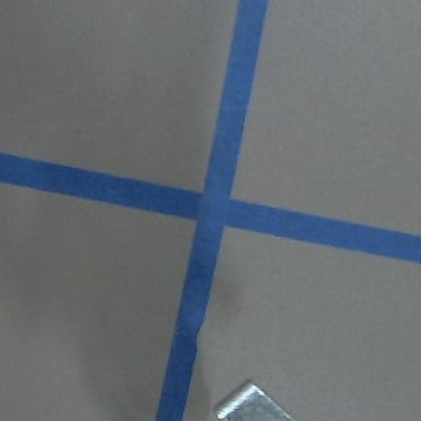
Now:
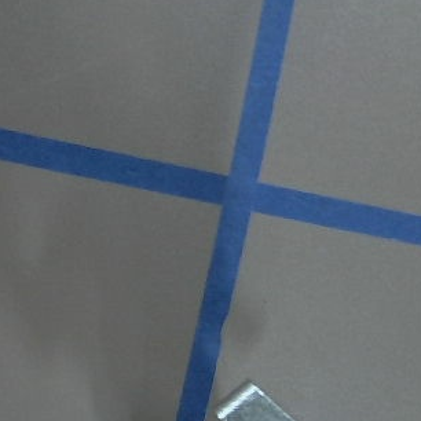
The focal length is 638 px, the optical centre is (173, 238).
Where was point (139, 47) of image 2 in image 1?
[118, 73]
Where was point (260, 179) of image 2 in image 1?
[232, 196]
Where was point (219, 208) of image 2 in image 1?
[194, 223]
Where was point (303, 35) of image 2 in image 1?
[271, 61]
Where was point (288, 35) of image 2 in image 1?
[257, 61]
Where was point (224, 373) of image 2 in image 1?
[201, 376]
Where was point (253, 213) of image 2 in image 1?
[226, 228]
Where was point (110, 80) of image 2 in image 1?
[91, 104]
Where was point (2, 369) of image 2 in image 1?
out of view
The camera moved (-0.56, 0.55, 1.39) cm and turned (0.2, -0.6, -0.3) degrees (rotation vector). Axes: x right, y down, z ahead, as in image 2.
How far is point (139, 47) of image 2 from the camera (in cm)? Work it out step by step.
Same point in image 1: (118, 73)
Lens distortion: small
Without the rotation = (118, 73) rotated by (-0.2, 0.6, 0.3) degrees = (126, 75)
Shift in y = 75 − 47 = 28 px
Pixels from centre = 75 − 238 = -163 px
Depth = (focal length × move down − pixels from centre × move ahead) ÷ shift = (638 × 0.55 − (-163) × 1.39) ÷ 28 = (350.9 − (-226.57)) ÷ 28 = 577.47 ÷ 28 = 20.6 cm
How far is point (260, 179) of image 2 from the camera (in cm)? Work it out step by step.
Same point in image 1: (232, 196)
Lens distortion: small
Without the rotation = (232, 196) rotated by (-0.2, 0.6, 0.3) degrees = (239, 199)
Shift in x = 239 − 260 = -21 px
Pixels from centre = 239 − 173 = 66 px
Depth = (focal length × move right − pixels from centre × move ahead) ÷ shift = (638 × (-0.56) − 66 × 1.39) ÷ (-21) = (-357.28 − 91.74) ÷ (-21) = -449.02 ÷ (-21) = 21.4 cm
